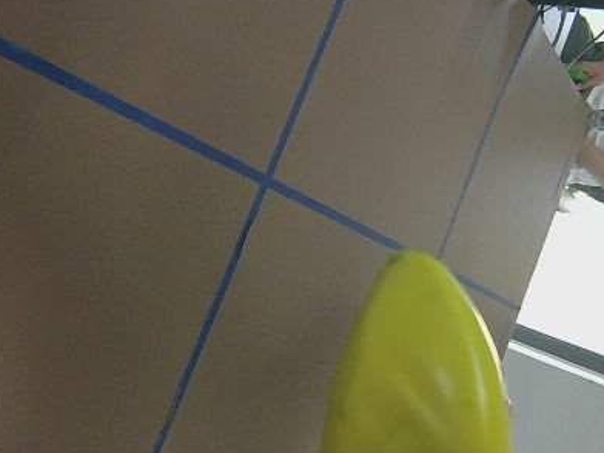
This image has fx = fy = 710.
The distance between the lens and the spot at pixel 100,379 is 59 centimeters.
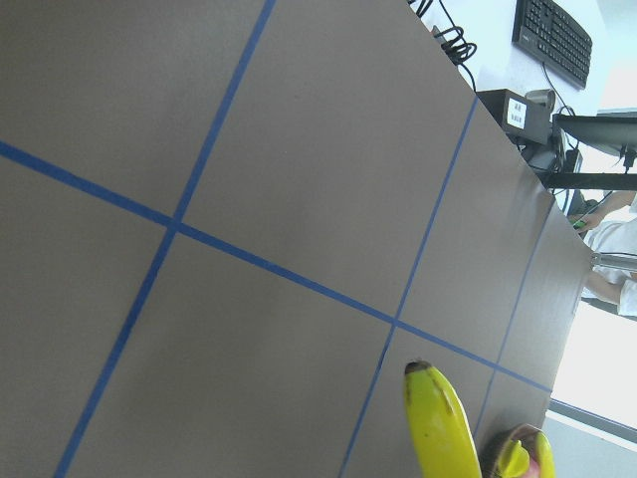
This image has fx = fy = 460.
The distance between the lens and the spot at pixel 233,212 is 48 centimeters.
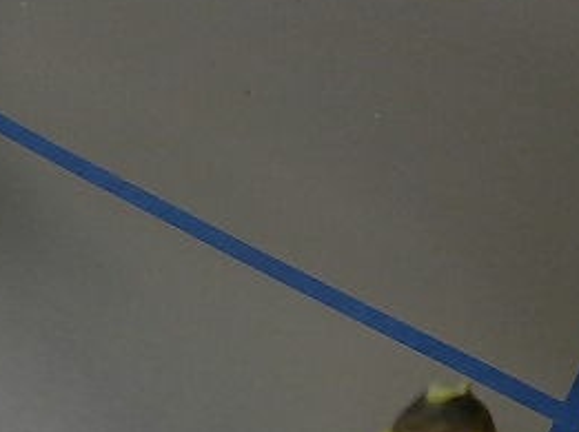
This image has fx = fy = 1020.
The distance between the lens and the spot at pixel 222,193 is 48 centimeters.
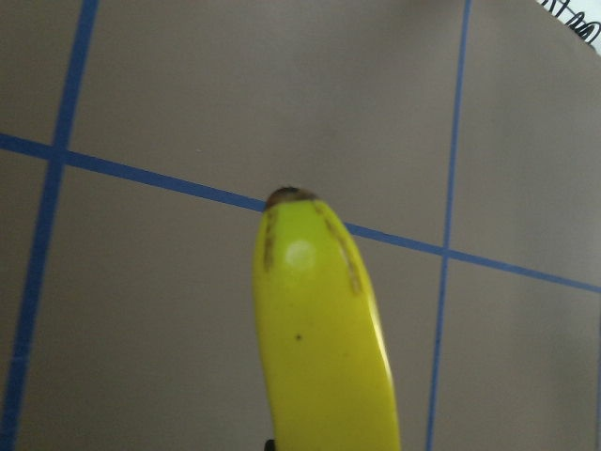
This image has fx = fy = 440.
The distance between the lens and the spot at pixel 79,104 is 31 centimeters.
